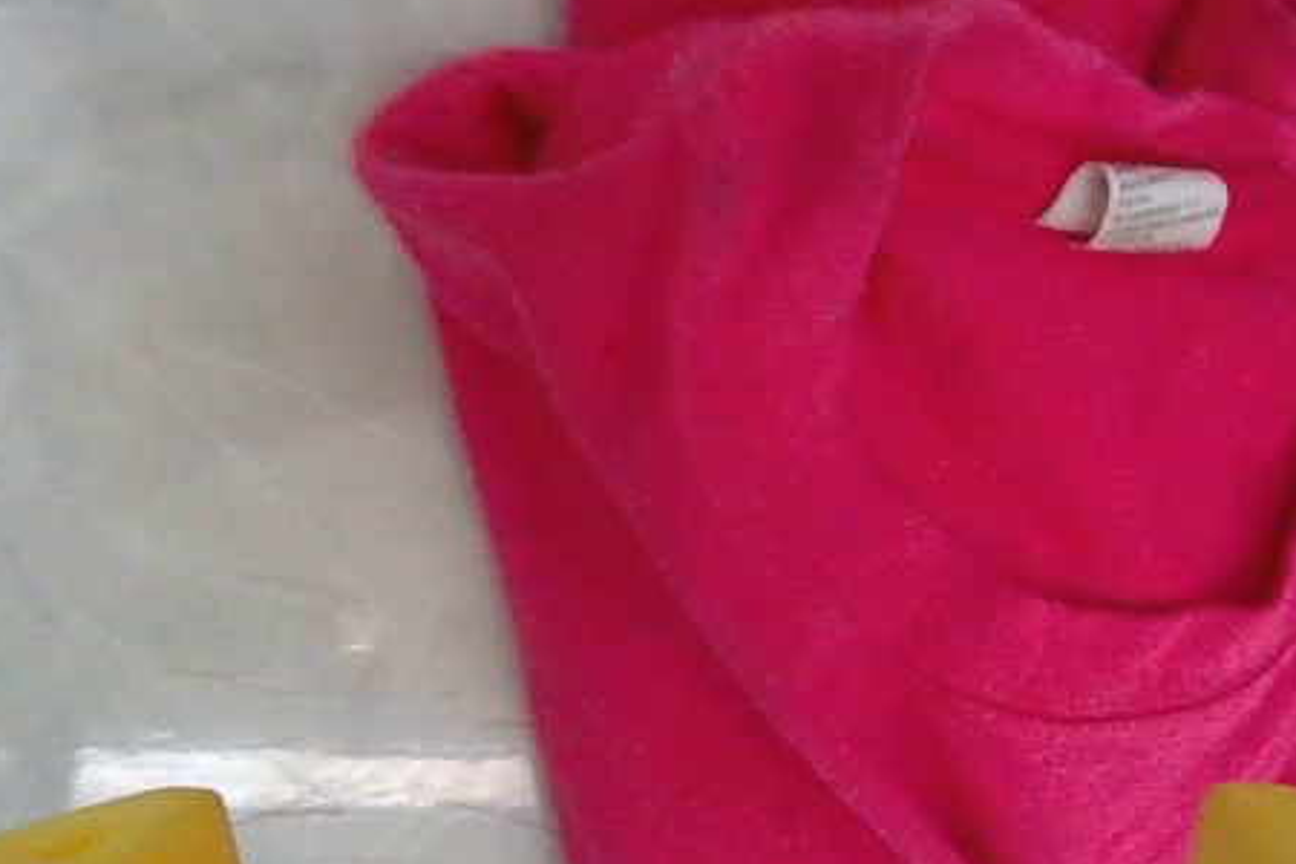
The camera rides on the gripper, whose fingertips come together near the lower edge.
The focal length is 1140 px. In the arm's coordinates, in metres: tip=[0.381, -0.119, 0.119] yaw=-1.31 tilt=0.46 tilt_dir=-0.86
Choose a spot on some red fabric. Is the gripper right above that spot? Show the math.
Red fabric: at (940, 537)
Where the gripper would land: (449, 493)
Error right in the image ≈ 0.077 m
Error up in the image ≈ -0.011 m
Image right, in the arm's axes = (cos(yaw), sin(yaw)) = (cos(-1.31), sin(-1.31)) = (0.258, -0.966)
Image up, in the arm's axes = (-sin(yaw), cos(yaw)) = (0.966, 0.258)
Move = error right × image right + error up × image up = 0.077 × (0.258, -0.966) + (-0.011) × (0.966, 0.258) = (0.009, -0.077) m
Target = tip + move = (0.381, -0.119) + (0.009, -0.077) = (0.390, -0.196) m
Distance to move = √(0.009² + (-0.077)²) = 0.078 m
Lined up (within 0.02 m)? 0.078 ≥ 0.02, so no
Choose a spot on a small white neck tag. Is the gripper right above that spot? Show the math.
Small white neck tag: at (1113, 205)
Where the gripper would land: (449, 493)
Error right in the image ≈ 0.100 m
Error up in the image ≈ 0.044 m
Image right, in the arm's axes = (cos(yaw), sin(yaw)) = (cos(-1.31), sin(-1.31)) = (0.258, -0.966)
Image up, in the arm's axes = (-sin(yaw), cos(yaw)) = (0.966, 0.258)
Move = error right × image right + error up × image up = 0.100 × (0.258, -0.966) + 0.044 × (0.966, 0.258) = (0.068, -0.085) m
Target = tip + move = (0.381, -0.119) + (0.068, -0.085) = (0.449, -0.204) m
Distance to move = √(0.068² + (-0.085)²) = 0.109 m
Lined up (within 0.02 m)? 0.109 ≥ 0.02, so no
